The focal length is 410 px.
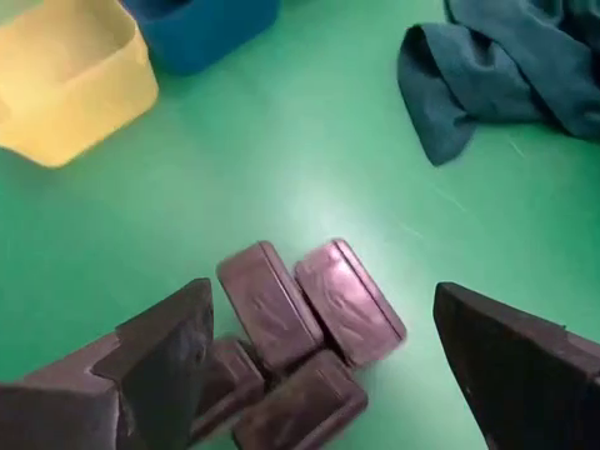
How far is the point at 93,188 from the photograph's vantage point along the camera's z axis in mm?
306

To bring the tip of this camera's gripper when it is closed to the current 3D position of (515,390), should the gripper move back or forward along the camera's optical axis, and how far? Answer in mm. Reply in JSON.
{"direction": "back", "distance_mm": 33}

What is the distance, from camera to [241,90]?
1.092 feet

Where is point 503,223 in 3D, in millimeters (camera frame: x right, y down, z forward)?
(142, -1, 287)

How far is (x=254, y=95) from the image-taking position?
33.1cm

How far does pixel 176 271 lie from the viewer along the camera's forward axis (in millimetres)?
282

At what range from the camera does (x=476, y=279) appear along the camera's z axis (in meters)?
0.27

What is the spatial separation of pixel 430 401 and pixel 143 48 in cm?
30.2

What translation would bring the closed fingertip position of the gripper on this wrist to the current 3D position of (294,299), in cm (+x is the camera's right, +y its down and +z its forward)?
(-1.0, 1.6, 8.2)

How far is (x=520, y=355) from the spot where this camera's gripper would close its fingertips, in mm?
48

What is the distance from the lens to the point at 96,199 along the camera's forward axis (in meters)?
0.30

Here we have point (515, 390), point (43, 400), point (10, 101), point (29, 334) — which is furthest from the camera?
point (10, 101)

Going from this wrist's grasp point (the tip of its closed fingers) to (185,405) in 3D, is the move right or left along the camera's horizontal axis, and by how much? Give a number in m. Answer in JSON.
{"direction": "left", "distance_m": 0.031}

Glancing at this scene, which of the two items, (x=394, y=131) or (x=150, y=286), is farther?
(x=394, y=131)

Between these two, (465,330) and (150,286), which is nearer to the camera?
(465,330)

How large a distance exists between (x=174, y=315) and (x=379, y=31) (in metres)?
0.34

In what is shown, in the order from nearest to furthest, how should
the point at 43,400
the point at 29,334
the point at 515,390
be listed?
the point at 43,400 → the point at 515,390 → the point at 29,334

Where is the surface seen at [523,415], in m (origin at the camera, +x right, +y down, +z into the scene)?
(0.041, 0.035, 0.075)

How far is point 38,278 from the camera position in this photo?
0.929ft

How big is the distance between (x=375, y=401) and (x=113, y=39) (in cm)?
35.8

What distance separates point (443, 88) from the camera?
30.2cm

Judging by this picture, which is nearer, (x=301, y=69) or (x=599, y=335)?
(x=599, y=335)

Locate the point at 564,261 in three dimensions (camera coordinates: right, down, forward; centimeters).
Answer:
(17.8, 2.5, 27.7)

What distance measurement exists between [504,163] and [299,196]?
0.503ft

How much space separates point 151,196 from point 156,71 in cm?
11.7

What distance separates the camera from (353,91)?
32.9 cm

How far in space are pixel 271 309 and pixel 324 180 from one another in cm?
13.8
